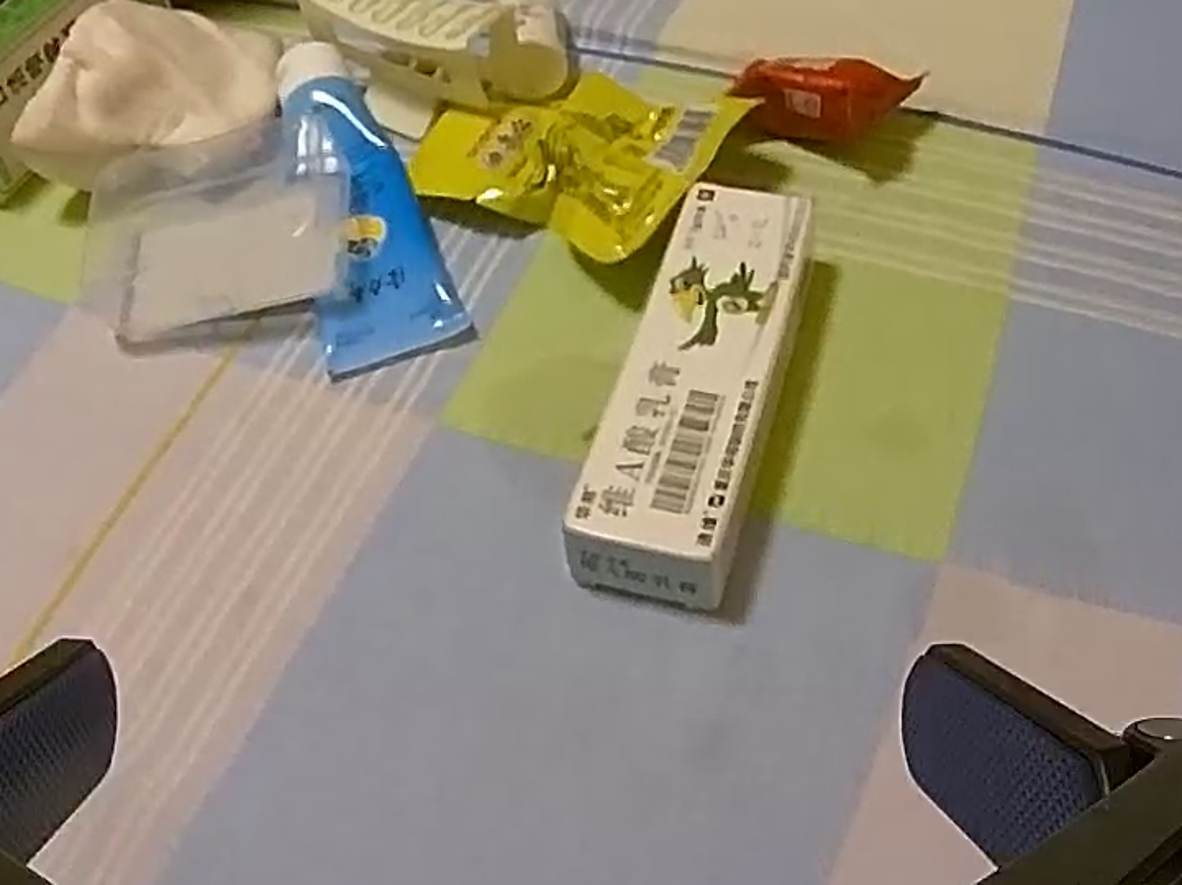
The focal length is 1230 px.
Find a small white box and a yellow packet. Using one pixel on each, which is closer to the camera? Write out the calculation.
Small white box: at (661, 495), depth ~ 29.7 cm
Yellow packet: at (597, 163), depth ~ 38.8 cm
Compare the depths: 29.7 < 38.8
Answer: small white box
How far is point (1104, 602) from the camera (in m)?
0.287
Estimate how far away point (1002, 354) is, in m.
0.340
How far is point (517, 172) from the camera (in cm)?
39.7
